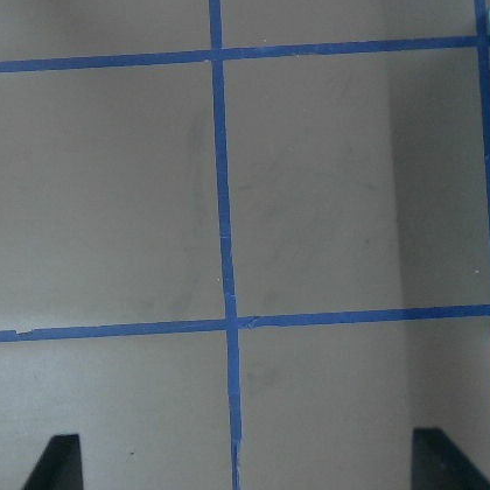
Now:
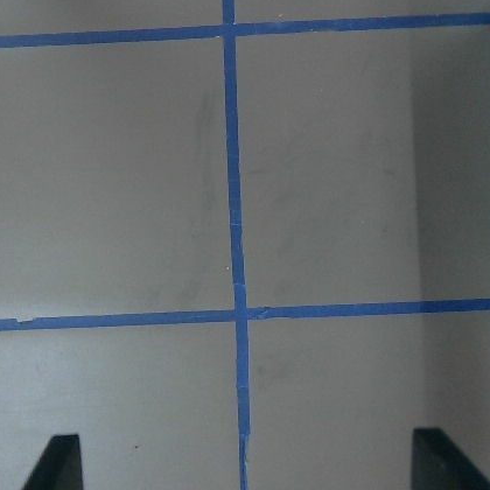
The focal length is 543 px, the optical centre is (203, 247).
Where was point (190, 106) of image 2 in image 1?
[181, 126]
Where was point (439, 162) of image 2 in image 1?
[417, 177]
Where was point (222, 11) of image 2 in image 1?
[210, 37]
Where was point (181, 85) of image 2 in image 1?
[172, 106]
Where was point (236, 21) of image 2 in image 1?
[223, 46]
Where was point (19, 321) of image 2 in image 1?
[18, 332]
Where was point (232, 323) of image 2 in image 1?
[223, 332]
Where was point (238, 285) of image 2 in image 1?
[229, 295]
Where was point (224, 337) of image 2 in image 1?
[215, 346]
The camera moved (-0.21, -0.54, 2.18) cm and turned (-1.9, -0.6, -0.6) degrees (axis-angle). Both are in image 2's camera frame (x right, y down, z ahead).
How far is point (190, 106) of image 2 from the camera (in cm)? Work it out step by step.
Same point in image 1: (181, 126)
Lens distortion: small
Corrected for the turn = (181, 126) rotated by (1.9, 0.6, 0.6) degrees = (188, 107)
Shift in x = 188 - 190 = -2 px, too small to triangulate
Depth by eye ≈ 46.0 cm
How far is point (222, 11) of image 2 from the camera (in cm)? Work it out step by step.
Same point in image 1: (210, 37)
Lens distortion: small
Corrected for the turn = (210, 37) rotated by (1.9, 0.6, 0.6) degrees = (218, 16)
Shift in y = 16 - 11 = 5 px, too small to triangulate
Depth by eye ≈ 45.7 cm
